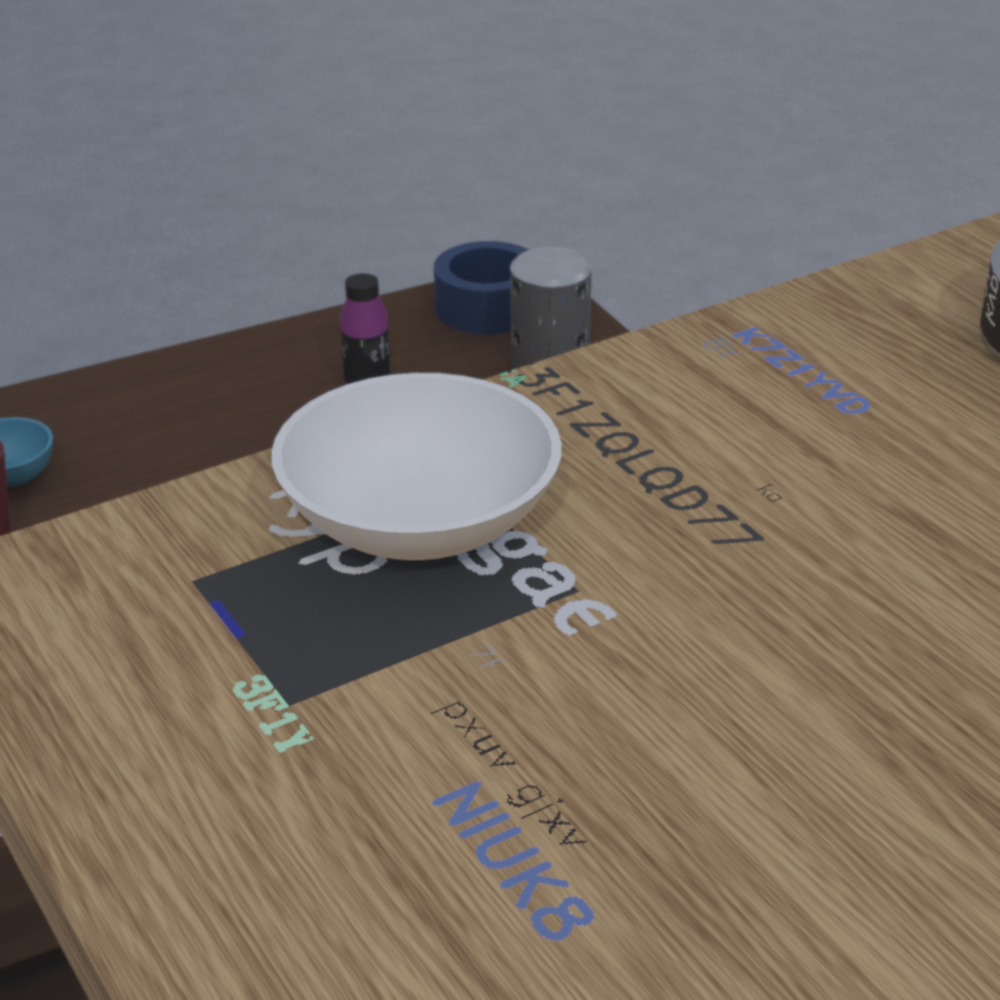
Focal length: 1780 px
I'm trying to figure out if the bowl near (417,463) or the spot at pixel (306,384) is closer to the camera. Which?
The bowl near (417,463).
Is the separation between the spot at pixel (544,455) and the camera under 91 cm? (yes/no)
Yes.
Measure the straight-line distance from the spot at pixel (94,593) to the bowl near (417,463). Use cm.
11.5 cm.
